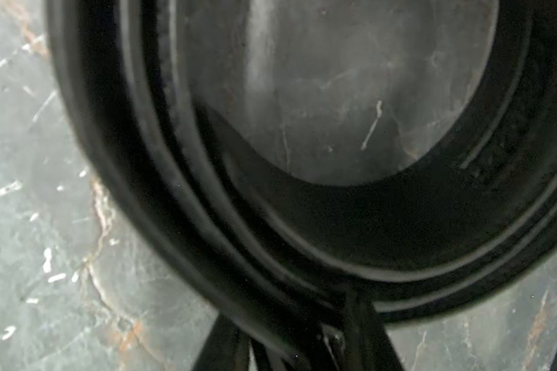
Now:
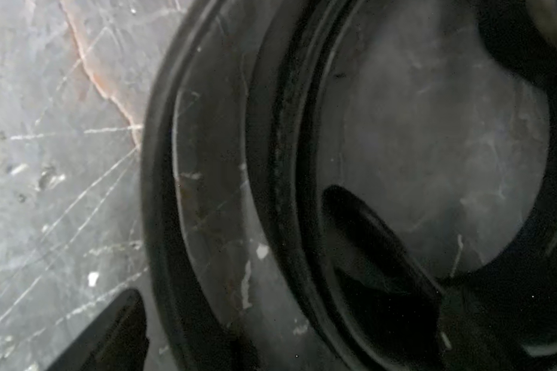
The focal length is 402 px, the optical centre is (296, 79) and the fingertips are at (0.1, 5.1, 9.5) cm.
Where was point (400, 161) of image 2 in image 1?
[320, 1]
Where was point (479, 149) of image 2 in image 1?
[418, 2]
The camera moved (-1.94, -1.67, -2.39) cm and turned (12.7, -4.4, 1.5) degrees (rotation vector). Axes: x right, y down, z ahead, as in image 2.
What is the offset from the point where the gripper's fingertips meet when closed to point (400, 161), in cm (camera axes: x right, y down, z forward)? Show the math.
In image 1: (320, 1)
Lens distortion: small, but non-square pixels can throw off triangulation
Depth by eye: about 13.9 cm
Right of the camera: about 3.6 cm
Down from the camera: about 2.6 cm
From the fingertips = (right, down, depth) - fingertips = (3.6, 2.6, 13.9) - (0.1, 5.1, 9.5) = (3.5, -2.5, 4.4) cm
Between the fingers? no
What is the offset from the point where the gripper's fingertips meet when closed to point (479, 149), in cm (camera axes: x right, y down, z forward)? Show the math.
In image 1: (418, 2)
Lens distortion: small, but non-square pixels can throw off triangulation
Depth by eye: about 14.3 cm
Right of the camera: about 6.5 cm
Down from the camera: about 2.3 cm
From the fingertips = (right, down, depth) - fingertips = (6.5, 2.3, 14.3) - (0.1, 5.1, 9.5) = (6.4, -2.8, 4.8) cm
Between the fingers? no
